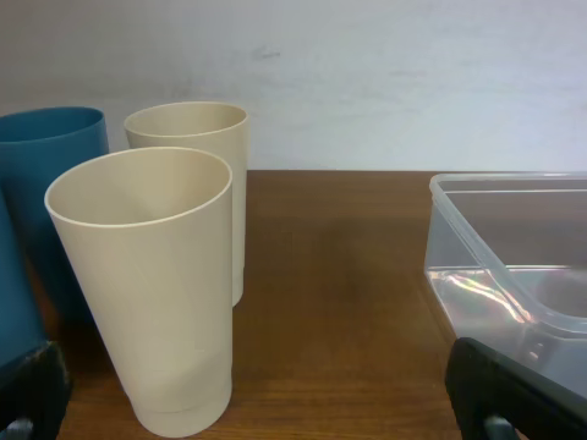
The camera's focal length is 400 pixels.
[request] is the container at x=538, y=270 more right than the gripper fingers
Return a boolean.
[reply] true
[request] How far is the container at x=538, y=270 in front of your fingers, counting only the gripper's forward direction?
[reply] 26.3 cm
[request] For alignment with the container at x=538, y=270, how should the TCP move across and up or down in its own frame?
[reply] right: 27.8 cm / down: 14.6 cm
